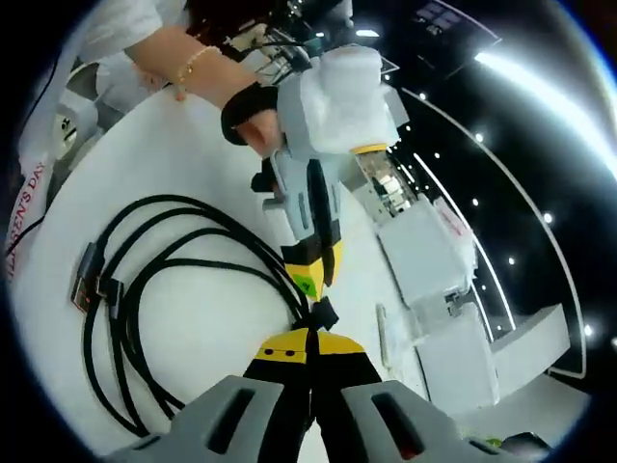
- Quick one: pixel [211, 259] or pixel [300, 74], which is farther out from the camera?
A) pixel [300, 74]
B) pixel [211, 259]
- B
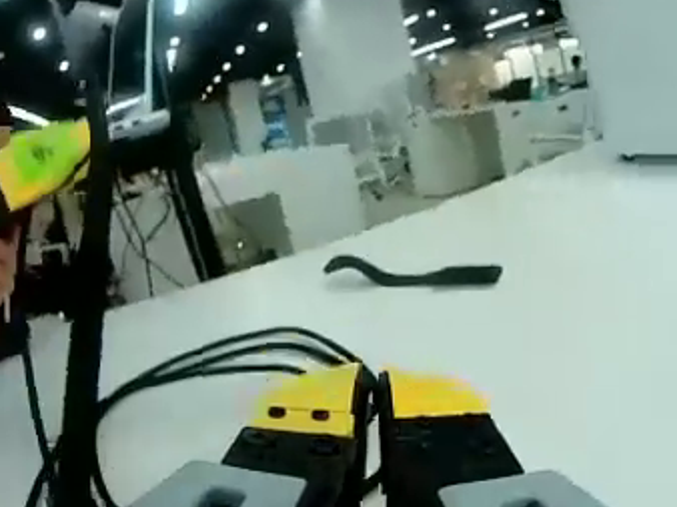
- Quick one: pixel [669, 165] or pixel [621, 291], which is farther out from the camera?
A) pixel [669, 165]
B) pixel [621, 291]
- A
